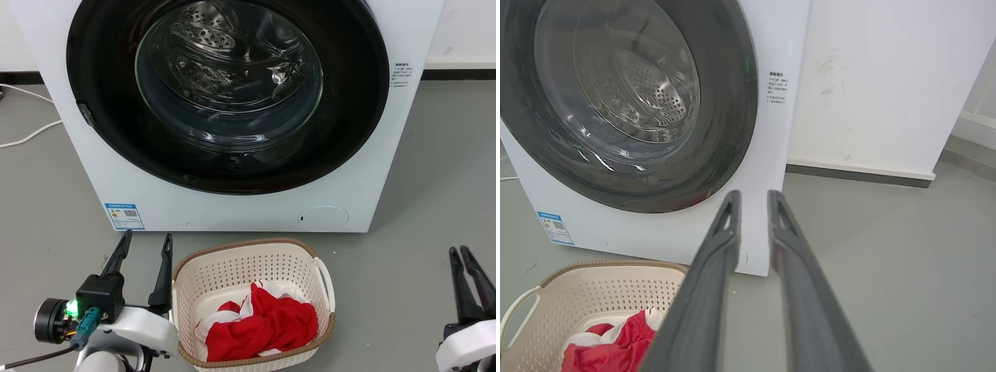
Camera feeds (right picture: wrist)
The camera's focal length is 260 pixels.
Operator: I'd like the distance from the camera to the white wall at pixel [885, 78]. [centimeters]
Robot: 89.7 cm.
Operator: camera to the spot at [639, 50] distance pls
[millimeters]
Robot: 440 mm.
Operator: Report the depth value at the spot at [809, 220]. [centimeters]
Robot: 89.4 cm.
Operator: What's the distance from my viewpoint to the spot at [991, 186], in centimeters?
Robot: 115.1 cm.
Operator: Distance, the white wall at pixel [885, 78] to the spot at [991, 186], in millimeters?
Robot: 796 mm.
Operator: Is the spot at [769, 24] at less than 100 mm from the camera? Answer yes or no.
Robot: No.
